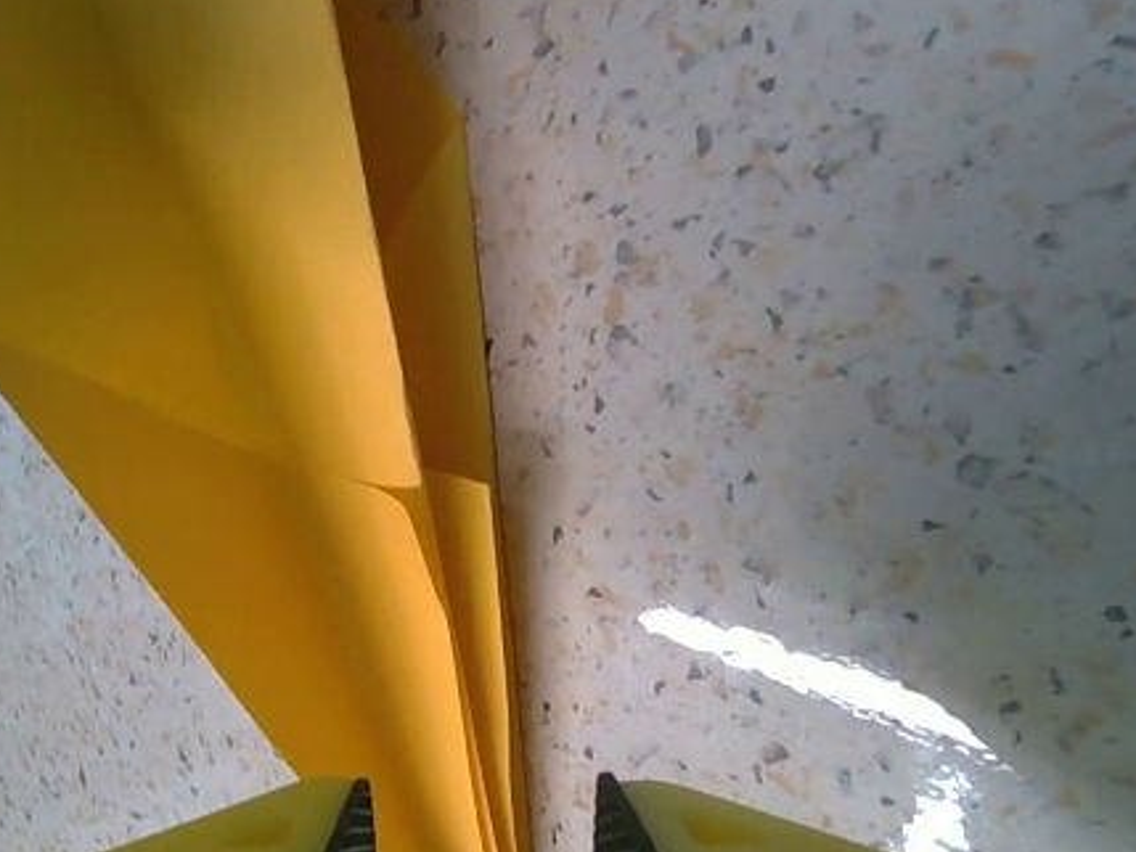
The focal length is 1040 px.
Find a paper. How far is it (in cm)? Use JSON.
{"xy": [215, 268], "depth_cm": 15.0}
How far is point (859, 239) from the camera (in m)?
0.102
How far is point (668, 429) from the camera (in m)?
0.122
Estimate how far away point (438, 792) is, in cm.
14.5
